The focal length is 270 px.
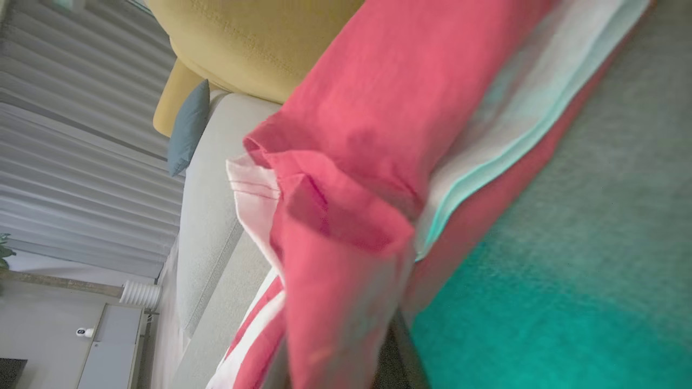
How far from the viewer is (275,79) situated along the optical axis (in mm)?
443

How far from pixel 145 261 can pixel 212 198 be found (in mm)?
3794

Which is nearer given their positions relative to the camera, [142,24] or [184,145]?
[184,145]

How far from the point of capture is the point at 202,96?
1.43 meters

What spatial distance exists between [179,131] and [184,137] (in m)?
0.11

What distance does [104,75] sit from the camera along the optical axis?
2595mm

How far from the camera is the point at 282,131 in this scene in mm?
173

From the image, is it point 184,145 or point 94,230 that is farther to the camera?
point 94,230

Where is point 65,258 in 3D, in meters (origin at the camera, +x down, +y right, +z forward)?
(0.508, -3.355, 3.030)

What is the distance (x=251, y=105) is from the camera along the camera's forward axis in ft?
2.39

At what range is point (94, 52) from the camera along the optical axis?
249.2 centimetres

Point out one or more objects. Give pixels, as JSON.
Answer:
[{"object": "red cloth", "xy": [352, 135]}]

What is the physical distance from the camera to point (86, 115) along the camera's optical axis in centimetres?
264.8

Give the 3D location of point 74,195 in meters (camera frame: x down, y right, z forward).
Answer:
(-0.226, -3.044, 2.852)

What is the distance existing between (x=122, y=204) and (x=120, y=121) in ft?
3.15

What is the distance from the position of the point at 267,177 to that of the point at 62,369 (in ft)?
10.82

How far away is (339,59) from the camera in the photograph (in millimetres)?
166

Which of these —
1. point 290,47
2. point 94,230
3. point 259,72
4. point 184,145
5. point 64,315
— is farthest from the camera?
point 94,230
